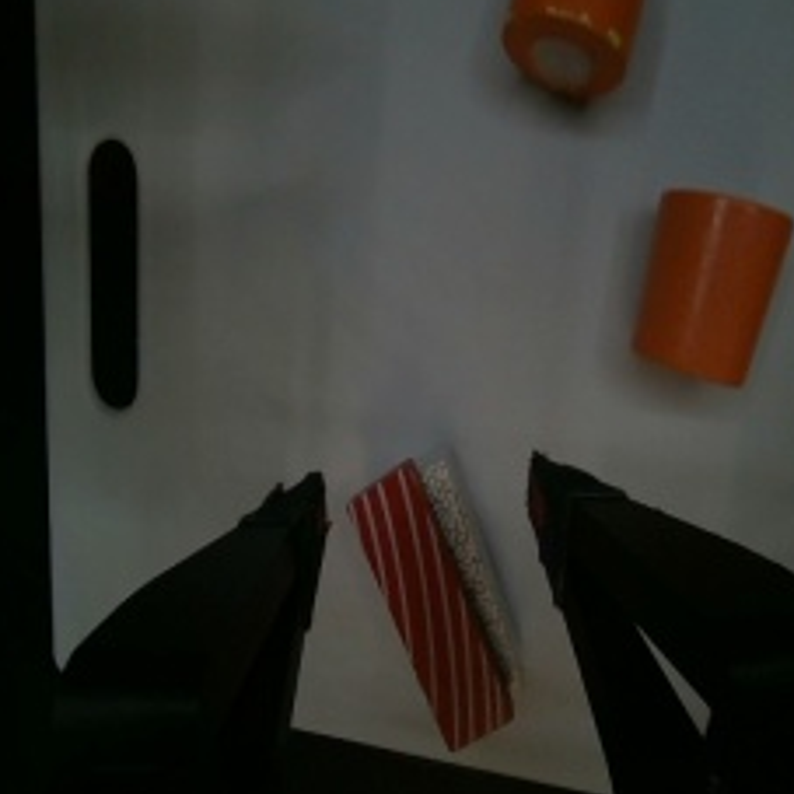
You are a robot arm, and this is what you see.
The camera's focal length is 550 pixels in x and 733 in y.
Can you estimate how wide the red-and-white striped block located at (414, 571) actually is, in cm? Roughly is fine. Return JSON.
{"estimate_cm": 3}
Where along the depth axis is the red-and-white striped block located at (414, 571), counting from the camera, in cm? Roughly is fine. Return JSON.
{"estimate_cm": 20}
